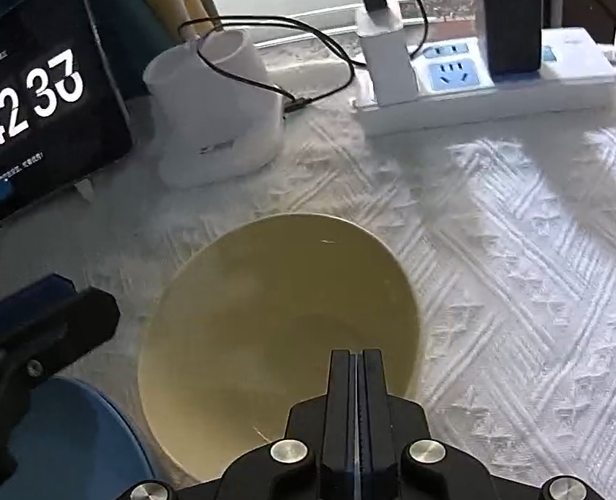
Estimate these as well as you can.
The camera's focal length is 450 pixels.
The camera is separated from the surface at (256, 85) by 30.3cm.
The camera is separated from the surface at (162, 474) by 19.4cm.
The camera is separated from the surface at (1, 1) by 30.1cm.
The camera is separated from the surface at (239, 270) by 20.6cm.
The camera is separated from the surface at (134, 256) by 30.7cm.
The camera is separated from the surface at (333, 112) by 32.8cm.
